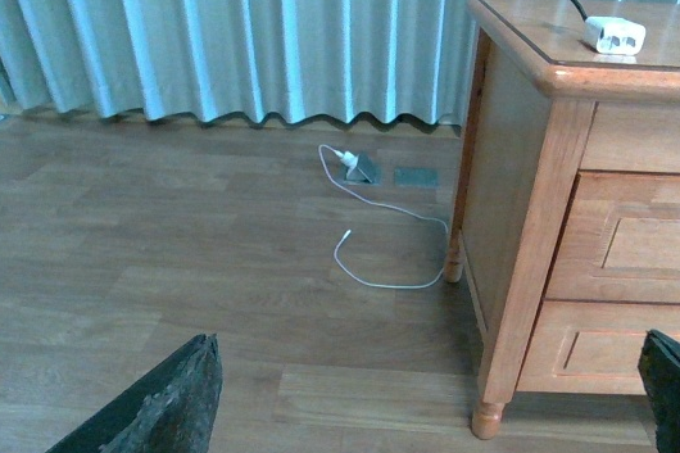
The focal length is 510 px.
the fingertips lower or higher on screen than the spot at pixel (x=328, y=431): higher
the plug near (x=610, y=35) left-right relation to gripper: right
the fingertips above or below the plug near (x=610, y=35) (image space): below
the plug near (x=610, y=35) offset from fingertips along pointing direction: 38.3 centimeters
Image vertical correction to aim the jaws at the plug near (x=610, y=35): up
